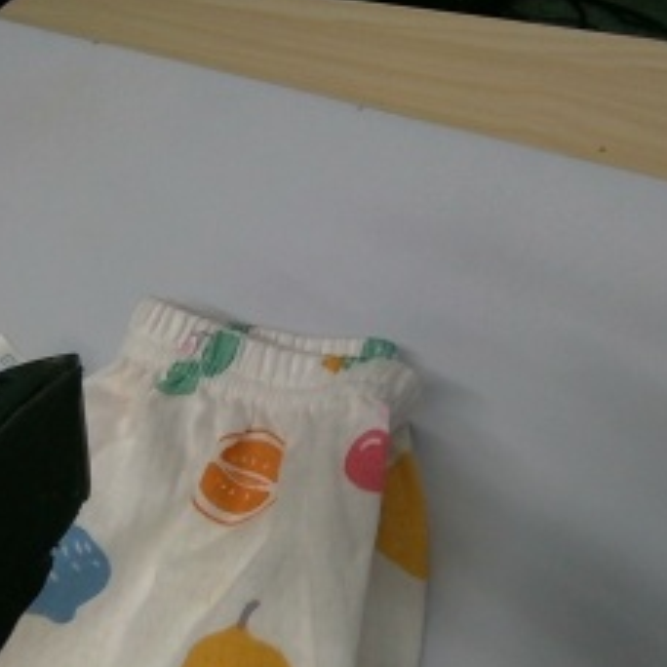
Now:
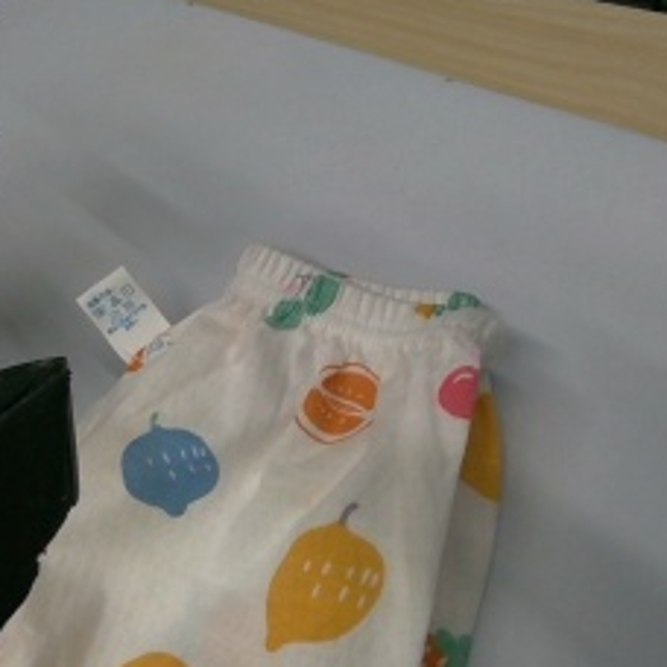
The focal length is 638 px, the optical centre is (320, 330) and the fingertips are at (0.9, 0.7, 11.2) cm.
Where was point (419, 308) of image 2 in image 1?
[327, 361]
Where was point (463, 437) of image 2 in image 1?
[374, 513]
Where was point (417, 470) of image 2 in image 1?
[323, 557]
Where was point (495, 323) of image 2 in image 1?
[411, 372]
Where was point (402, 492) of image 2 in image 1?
[308, 584]
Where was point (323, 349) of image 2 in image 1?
[223, 415]
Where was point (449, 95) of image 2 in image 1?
[361, 123]
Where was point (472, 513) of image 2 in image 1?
[397, 595]
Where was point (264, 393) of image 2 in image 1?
[157, 471]
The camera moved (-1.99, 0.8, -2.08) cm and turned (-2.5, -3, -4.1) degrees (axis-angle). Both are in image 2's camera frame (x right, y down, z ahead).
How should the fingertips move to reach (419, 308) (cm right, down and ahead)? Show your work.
In image 1: (327, 361)
Lens distortion: small
Without the rotation = (327, 361) rotated by (2.5, 3, 4.1) degrees = (359, 335)
Disparity in x = 359 - 419 = -60 px
Pixels from centre = 359 - 320 = 39 px
Depth = (focal length * move right - pixels from centre * move ahead) / disparity = (638 * (-1.99) - 39 * (-2.08)) / (-60) = (-1269.62 - (-81.12)) / (-60) = -1188.5 / (-60) = 19.8 cm
Right of the camera = (x - centre x) * depth / focal length = (419 - 320) * 19.8 / 638 = 3.1 cm
Down from the camera = (y - centre y) * depth / focal length = (308 - 330) * 19.8 / 638 = -0.7 cm
Offset = (right, down, depth) - fingertips = (3.1, -0.7, 19.8) - (0.9, 0.7, 11.2) = (2.2, -1.4, 8.6) cm
Between the fingers? no
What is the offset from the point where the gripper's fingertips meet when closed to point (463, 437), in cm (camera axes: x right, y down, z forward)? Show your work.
In image 1: (374, 513)
Lens distortion: small
Without the rotation = (374, 513) rotated by (2.5, 3, 4.1) degrees = (395, 489)
Disparity in x = 395 - 463 = -68 px
Pixels from centre = 395 - 320 = 75 px
Depth = (focal length * move right - pixels from centre * move ahead) / disparity = (638 * (-1.99) - 75 * (-2.08)) / (-68) = (-1269.62 - (-156)) / (-68) = -1113.62 / (-68) = 16.4 cm
Right of the camera = (x - centre x) * depth / focal length = (463 - 320) * 16.4 / 638 = 3.7 cm
Down from the camera = (y - centre y) * depth / focal length = (437 - 330) * 16.4 / 638 = 2.8 cm
Offset = (right, down, depth) - fingertips = (3.7, 2.8, 16.4) - (0.9, 0.7, 11.2) = (2.8, 2.1, 5.2) cm
Between the fingers? no
